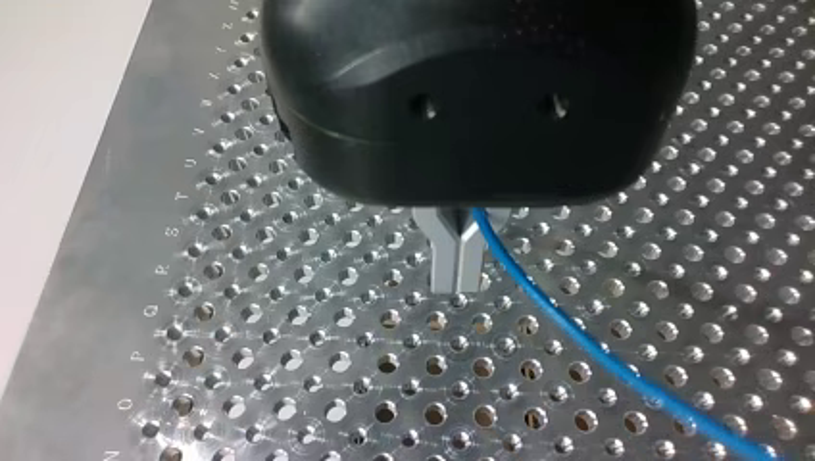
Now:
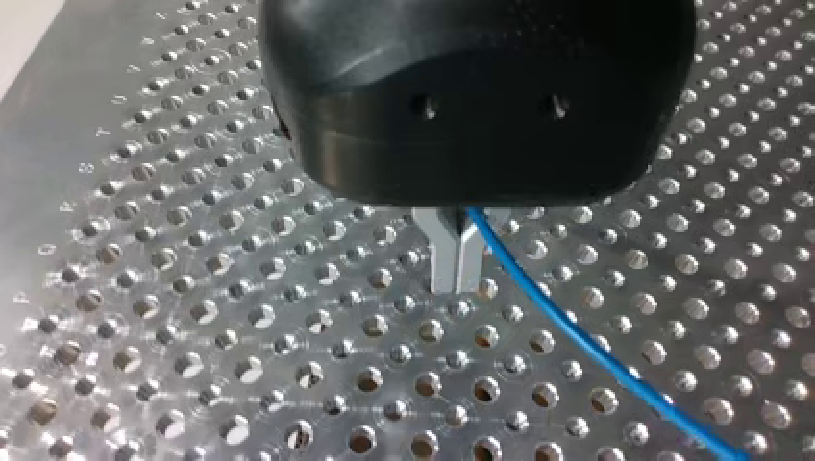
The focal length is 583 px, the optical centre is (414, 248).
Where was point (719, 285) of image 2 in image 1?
[732, 309]
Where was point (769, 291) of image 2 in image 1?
[776, 312]
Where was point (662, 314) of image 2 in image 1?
[682, 339]
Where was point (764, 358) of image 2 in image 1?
[771, 375]
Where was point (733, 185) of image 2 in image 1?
[741, 212]
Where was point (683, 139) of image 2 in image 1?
[696, 169]
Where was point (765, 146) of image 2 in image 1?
[771, 172]
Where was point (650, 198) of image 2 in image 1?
[668, 231]
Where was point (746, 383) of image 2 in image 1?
[756, 398]
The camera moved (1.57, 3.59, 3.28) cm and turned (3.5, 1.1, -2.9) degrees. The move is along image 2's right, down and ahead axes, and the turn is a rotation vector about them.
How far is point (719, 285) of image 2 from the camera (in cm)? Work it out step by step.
In image 1: (732, 309)
Lens distortion: small
Corrected for the turn = (732, 309) rotated by (-3.5, -1.1, 2.9) degrees = (716, 360)
Disparity in y = 360 − 285 = 75 px
Pixels from centre = 360 − 248 = 112 px
Depth = (focal length × move down − pixels from centre × move ahead) / disparity = (583 × 3.59 − 112 × 3.28) / 75 = (2092.97 − 367.36) / 75 = 1725.61 / 75 = 23.0 cm
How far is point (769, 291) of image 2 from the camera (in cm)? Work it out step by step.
In image 1: (776, 312)
Lens distortion: small
Corrected for the turn = (776, 312) rotated by (-3.5, -1.1, 2.9) degrees = (759, 365)
Disparity in y = 365 − 291 = 74 px
Pixels from centre = 365 − 248 = 117 px
Depth = (focal length × move down − pixels from centre × move ahead) / disparity = (583 × 3.59 − 117 × 3.28) / 74 = (2092.97 − 383.76) / 74 = 1709.21 / 74 = 23.1 cm
